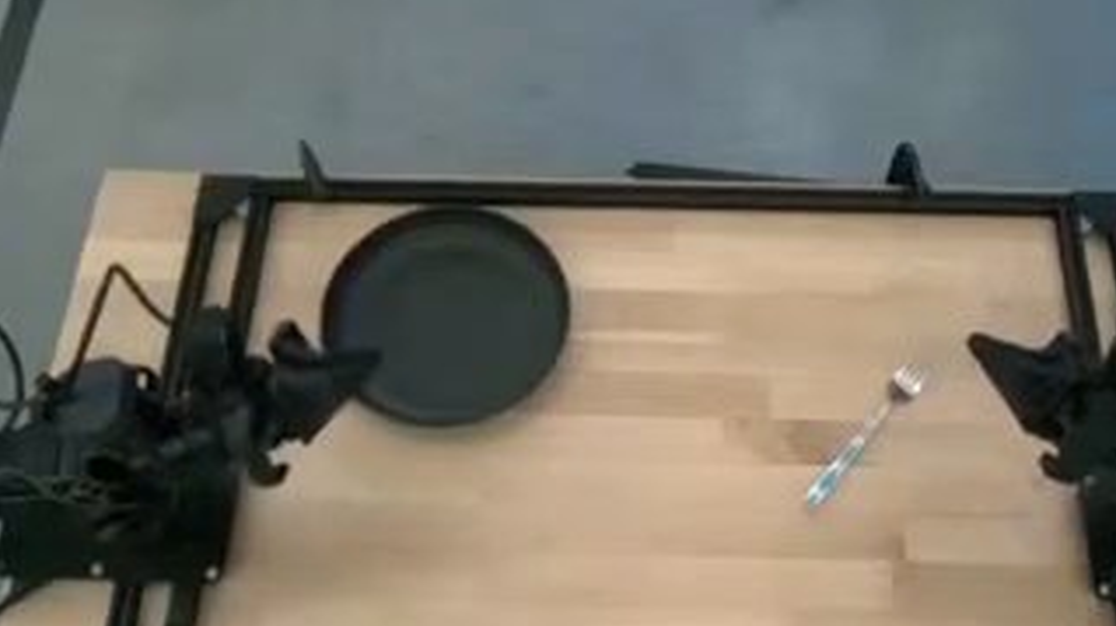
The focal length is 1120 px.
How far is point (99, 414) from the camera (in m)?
0.773
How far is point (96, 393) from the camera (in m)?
0.782
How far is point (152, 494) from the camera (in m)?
0.917
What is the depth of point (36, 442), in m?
0.869
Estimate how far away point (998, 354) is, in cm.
84.9
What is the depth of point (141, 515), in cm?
91.7
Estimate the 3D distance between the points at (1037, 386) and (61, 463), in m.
0.751
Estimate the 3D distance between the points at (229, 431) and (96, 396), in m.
0.099
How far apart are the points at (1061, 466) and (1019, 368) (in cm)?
9.0
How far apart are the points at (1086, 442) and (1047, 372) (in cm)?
7.8
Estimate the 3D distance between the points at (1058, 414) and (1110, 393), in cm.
4.1
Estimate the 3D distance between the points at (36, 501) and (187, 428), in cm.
18.8
